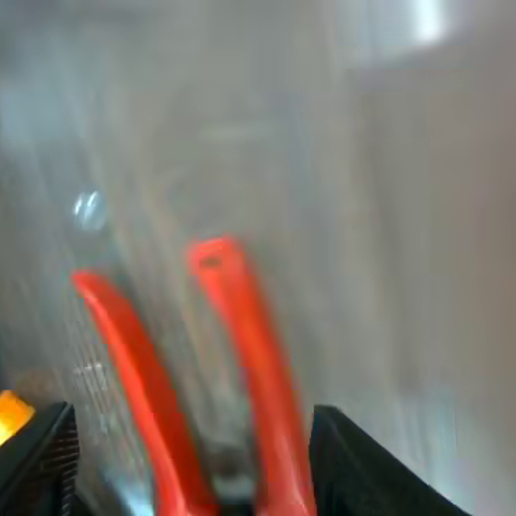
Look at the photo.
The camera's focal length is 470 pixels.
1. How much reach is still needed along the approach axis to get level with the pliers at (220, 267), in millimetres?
46
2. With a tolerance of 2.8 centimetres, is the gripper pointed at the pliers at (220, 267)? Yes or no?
Yes
